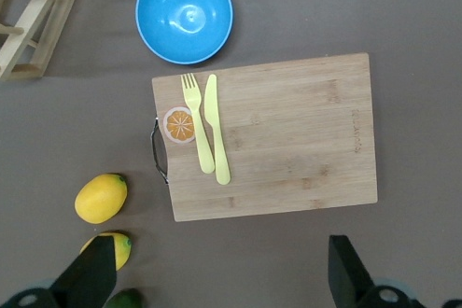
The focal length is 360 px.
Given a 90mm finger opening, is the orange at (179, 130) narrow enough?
yes
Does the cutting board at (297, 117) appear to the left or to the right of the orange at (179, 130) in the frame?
right
